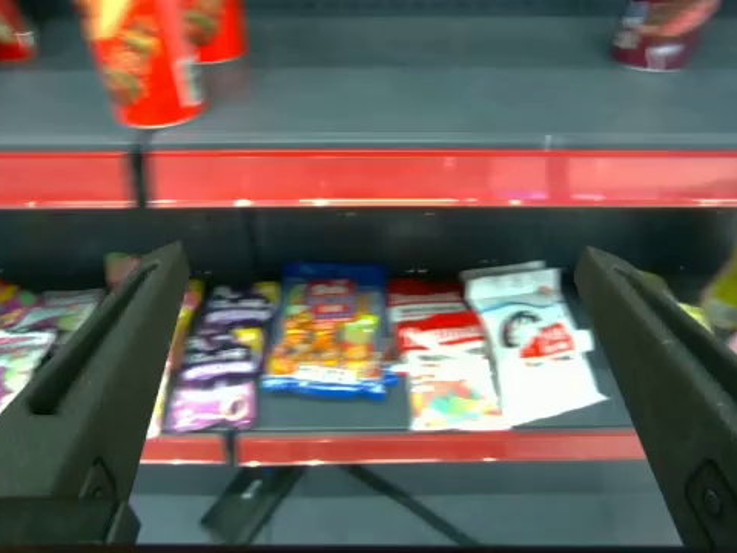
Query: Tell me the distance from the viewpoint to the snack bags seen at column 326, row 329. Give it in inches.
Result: About 28.5in
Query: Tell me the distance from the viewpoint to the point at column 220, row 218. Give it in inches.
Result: About 30.7in
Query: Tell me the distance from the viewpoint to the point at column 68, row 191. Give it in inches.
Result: About 14.3in
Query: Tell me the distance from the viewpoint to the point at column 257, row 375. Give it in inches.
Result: About 27.2in
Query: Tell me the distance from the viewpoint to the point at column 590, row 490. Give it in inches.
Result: About 39.8in
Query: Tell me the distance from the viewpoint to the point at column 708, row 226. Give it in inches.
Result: About 32.7in
